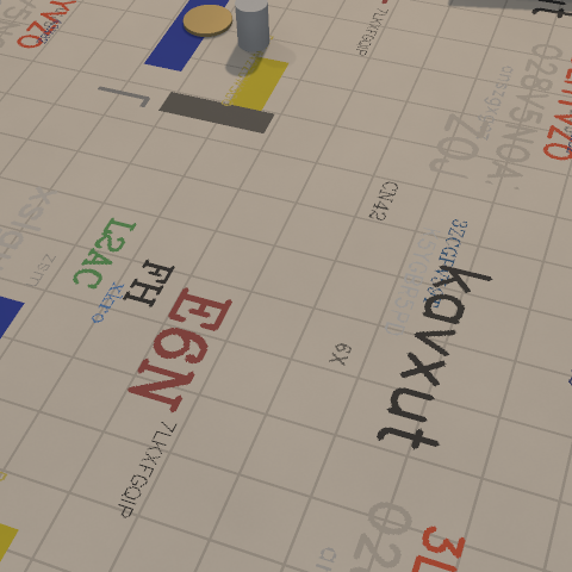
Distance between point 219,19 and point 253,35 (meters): 0.029 m
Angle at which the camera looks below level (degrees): 49 degrees
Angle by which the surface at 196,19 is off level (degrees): 0 degrees
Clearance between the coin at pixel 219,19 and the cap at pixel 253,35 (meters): 0.009 m
